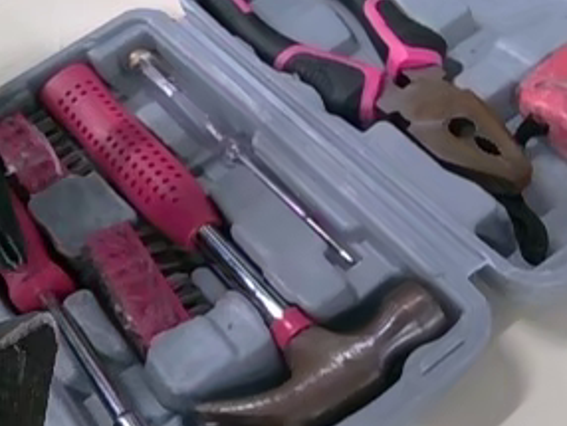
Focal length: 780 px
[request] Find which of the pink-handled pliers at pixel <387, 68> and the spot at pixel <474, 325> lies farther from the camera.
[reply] The pink-handled pliers at pixel <387, 68> sits farther back.
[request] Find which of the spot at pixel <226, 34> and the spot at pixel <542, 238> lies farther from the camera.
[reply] The spot at pixel <226, 34> sits farther back.
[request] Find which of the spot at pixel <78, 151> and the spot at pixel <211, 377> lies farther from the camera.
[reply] The spot at pixel <78, 151> sits farther back.
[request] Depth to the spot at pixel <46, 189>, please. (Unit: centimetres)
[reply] The camera is 27.6 centimetres from the spot at pixel <46, 189>.
